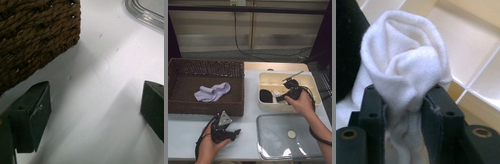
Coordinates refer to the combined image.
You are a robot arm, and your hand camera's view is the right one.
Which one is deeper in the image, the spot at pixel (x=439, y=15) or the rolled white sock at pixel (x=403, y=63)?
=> the spot at pixel (x=439, y=15)
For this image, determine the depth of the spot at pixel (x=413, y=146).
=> 10 centimetres
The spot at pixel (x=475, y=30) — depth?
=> 17 centimetres
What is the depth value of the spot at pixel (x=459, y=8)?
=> 17 centimetres
